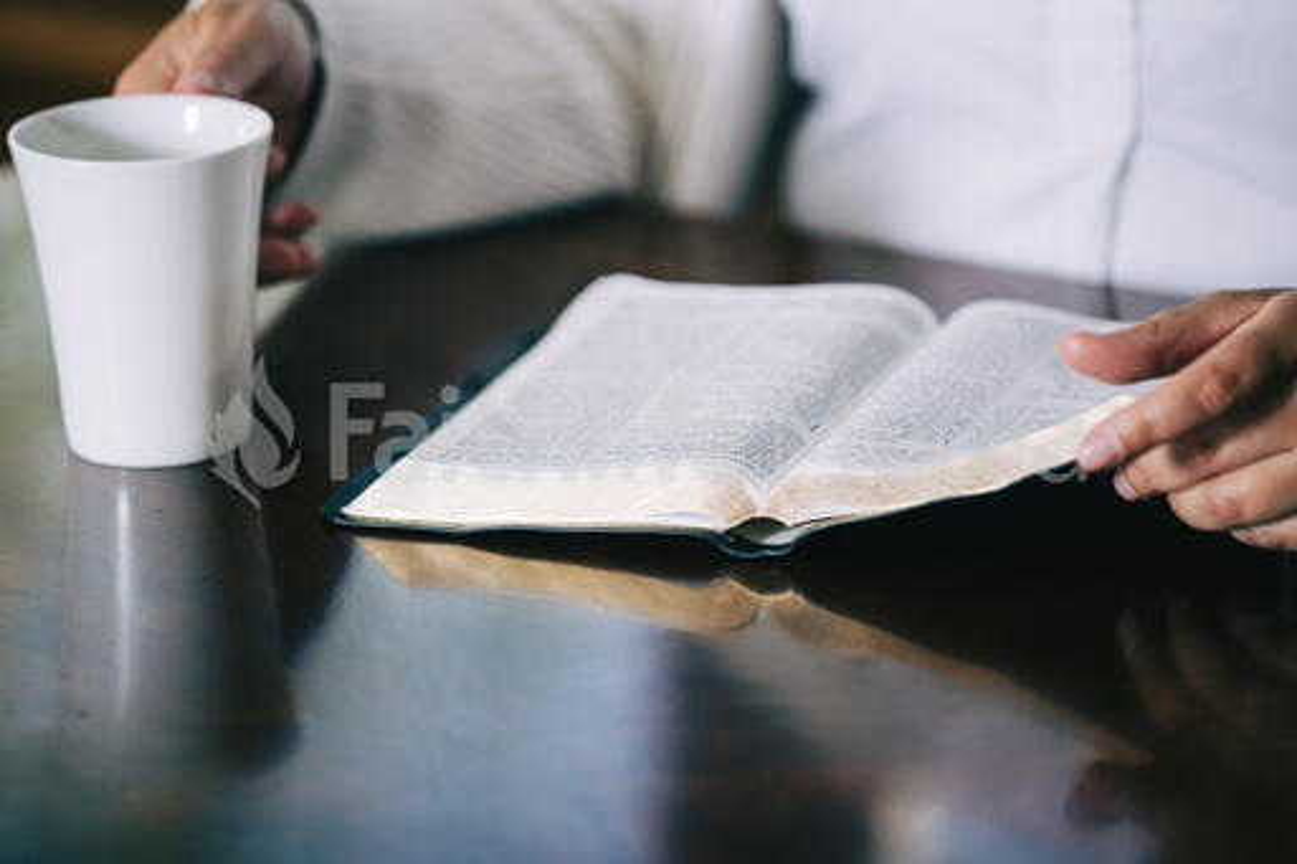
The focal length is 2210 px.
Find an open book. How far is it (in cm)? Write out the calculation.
Location: (746, 419)
Endpoints: (328, 510), (1126, 388)
Apparent size = sqrt((1126 - 328)**2 + (510 - 388)**2) = 807 px
Physical size ~ 26.4 cm
Depth = focal length * physical size / apparent size = 2210 * 26.4 / 807 = 72.3 cm
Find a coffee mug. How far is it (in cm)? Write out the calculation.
Location: (148, 267)
Endpoints: (140, 97), (155, 467)
Apparent size = sqrt((155 - 140)**2 + (467 - 97)**2) = 370 px
Physical size ~ 11.8 cm
Depth = focal length * physical size / apparent size = 2210 * 11.8 / 370 = 70.5 cm
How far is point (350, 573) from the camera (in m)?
0.67
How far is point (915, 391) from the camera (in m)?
0.73
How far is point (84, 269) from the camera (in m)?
0.69
